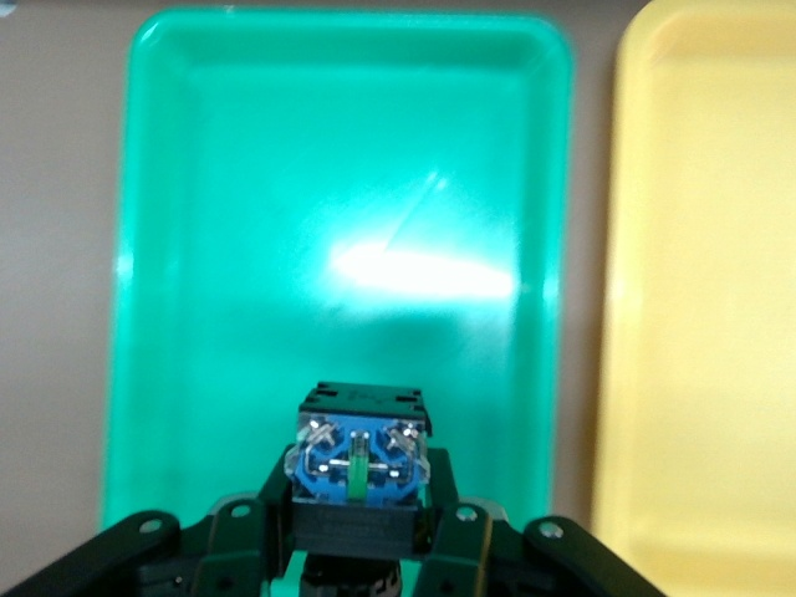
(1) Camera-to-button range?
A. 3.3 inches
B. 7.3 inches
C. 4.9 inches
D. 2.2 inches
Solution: C
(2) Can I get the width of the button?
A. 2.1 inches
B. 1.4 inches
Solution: B
